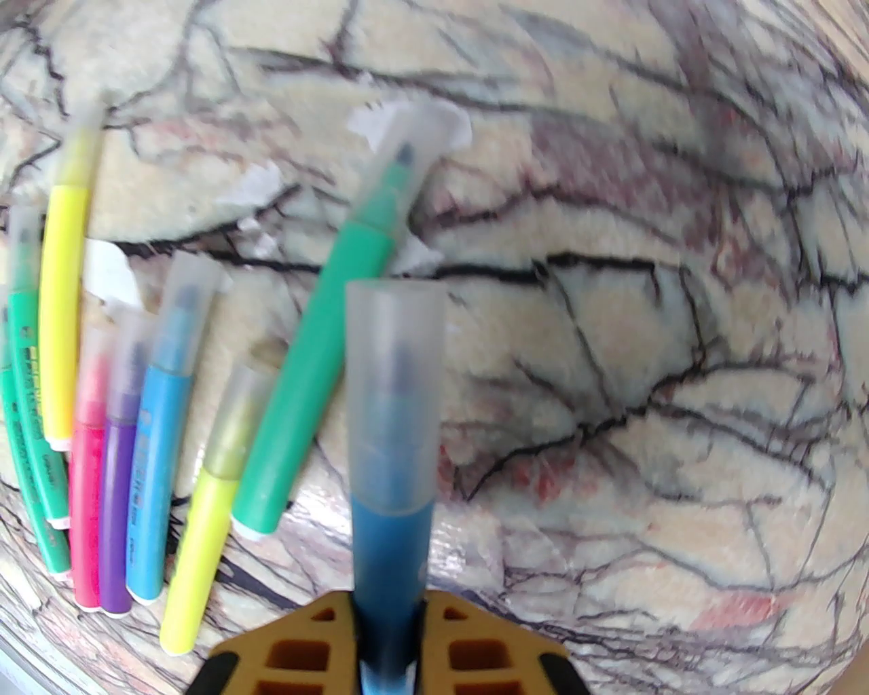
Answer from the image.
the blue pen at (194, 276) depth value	125 mm
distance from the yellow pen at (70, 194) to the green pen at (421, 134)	125 mm
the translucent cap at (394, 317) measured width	14 mm
